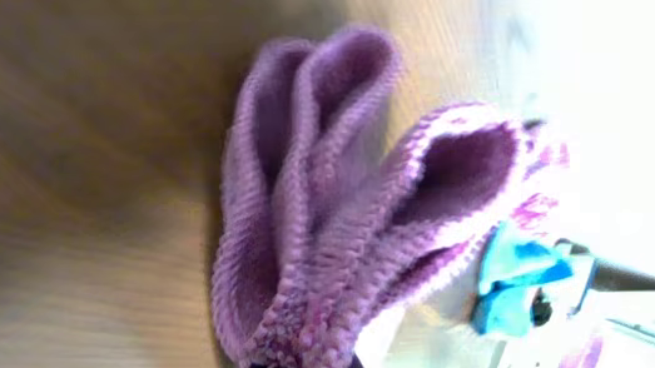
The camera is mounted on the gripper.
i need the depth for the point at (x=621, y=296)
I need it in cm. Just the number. 131.0
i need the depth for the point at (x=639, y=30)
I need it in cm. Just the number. 46.1
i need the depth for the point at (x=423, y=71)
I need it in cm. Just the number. 22.7
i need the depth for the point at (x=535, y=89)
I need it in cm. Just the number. 46.0
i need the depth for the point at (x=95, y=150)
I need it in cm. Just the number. 9.4
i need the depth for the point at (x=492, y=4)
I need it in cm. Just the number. 28.4
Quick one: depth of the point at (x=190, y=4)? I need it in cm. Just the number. 10.5
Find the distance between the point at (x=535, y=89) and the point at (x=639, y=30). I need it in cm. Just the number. 12.4
